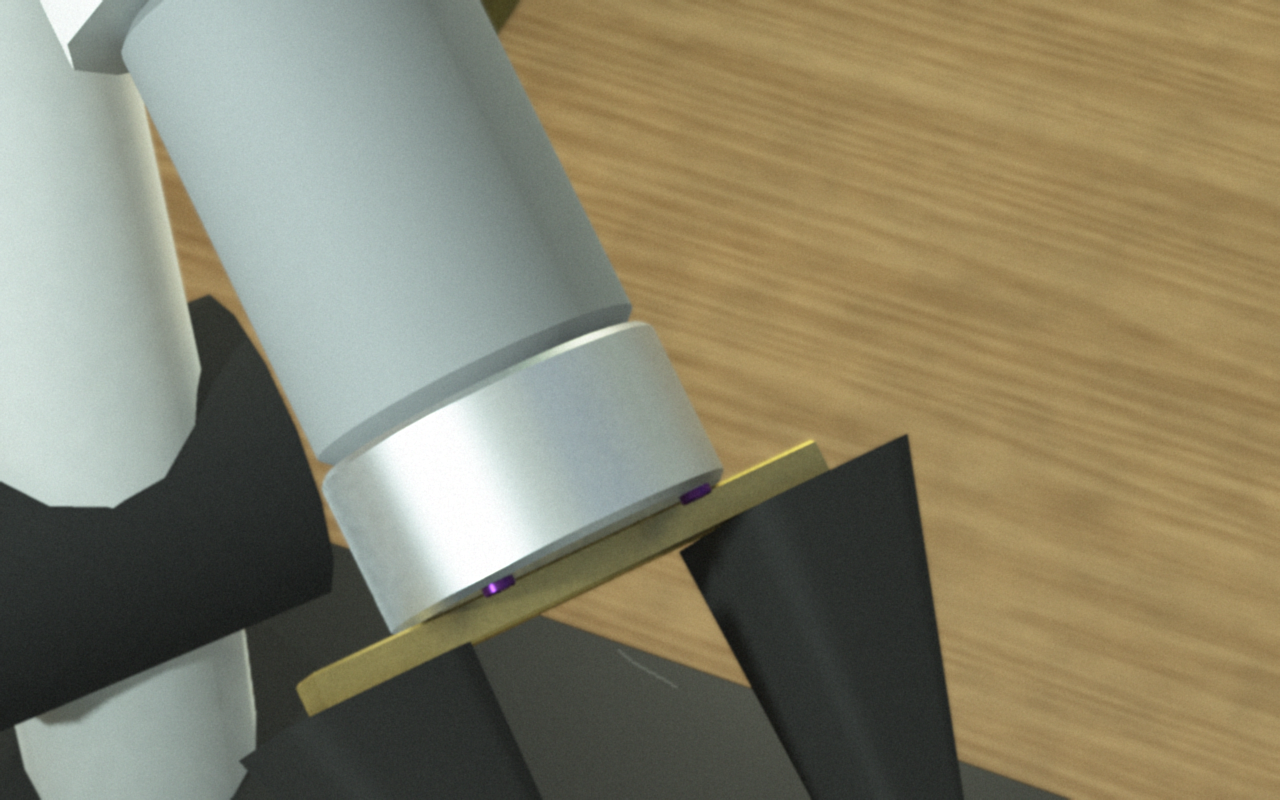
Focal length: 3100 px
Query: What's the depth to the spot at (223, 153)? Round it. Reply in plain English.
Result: Approximately 45 cm.
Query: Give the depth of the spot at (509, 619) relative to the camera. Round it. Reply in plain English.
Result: 45 cm, roughly.
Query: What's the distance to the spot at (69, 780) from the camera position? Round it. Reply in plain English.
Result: Roughly 87 cm.
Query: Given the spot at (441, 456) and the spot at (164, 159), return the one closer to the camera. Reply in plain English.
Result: Closer: the spot at (441, 456)
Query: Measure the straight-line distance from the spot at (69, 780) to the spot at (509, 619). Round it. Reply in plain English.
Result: It comes to 44 cm.
